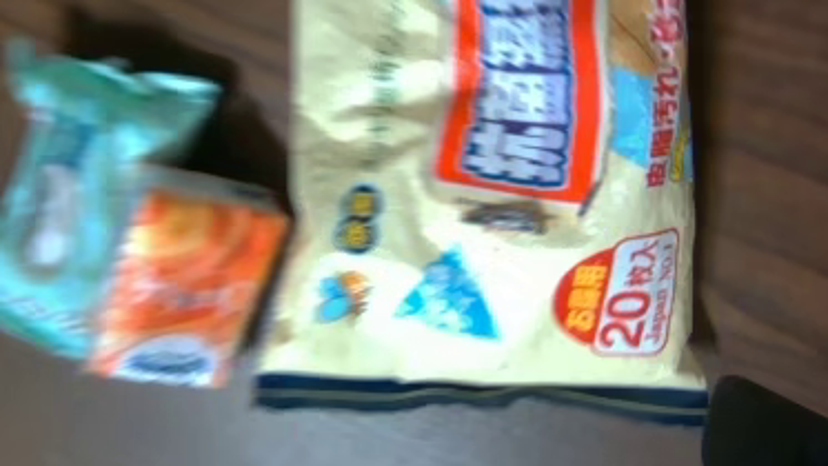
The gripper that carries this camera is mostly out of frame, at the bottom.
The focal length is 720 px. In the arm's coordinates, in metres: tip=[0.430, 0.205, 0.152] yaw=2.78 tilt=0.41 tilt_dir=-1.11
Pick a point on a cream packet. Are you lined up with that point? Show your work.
Cream packet: pixel (500, 134)
Where the gripper would land: (435, 264)
Gap right in the image: about 0.015 m
Gap up in the image: about 0.036 m
Image right, in the arm's axes = (cos(yaw), sin(yaw)) = (cos(2.78), sin(2.78)) = (-0.935, 0.354)
Image up, in the arm's axes = (-sin(yaw), cos(yaw)) = (-0.354, -0.935)
Move = gap right * image right + gap up * image up = 0.015 * (-0.935, 0.354) + 0.036 * (-0.354, -0.935) = (-0.027, -0.028) m
Target = tip + move = (0.430, 0.205) + (-0.027, -0.028) = (0.403, 0.177) m
Length of the move = sqrt((-0.027)^2 + (-0.028)^2) = 0.039 m
Lined up (within 0.02 m)? 0.039 >= 0.02, so no
